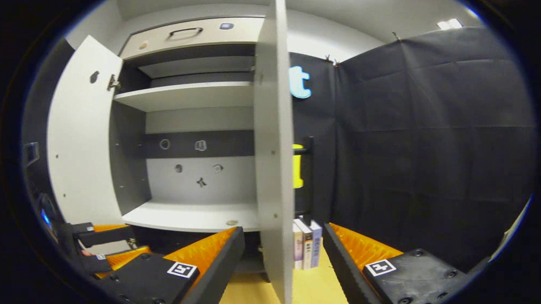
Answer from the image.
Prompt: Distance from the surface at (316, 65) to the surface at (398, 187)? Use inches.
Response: 44.2 in

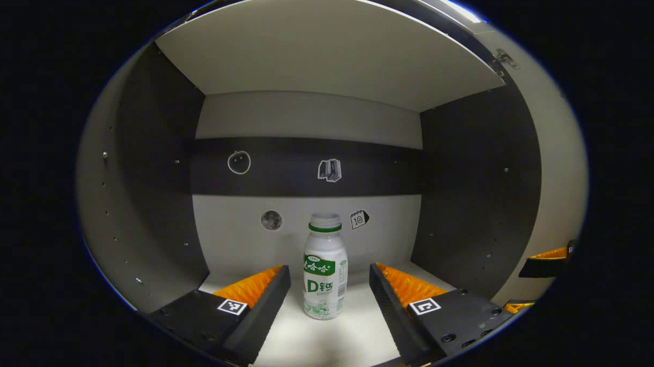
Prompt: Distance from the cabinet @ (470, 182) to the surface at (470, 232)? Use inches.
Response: 4.0 in

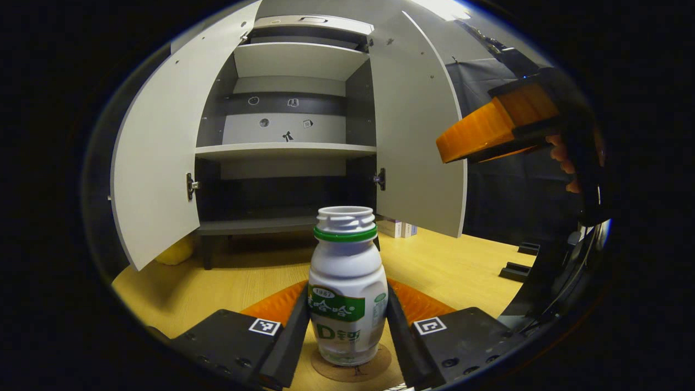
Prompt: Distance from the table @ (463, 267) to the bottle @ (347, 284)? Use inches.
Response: 17.4 in

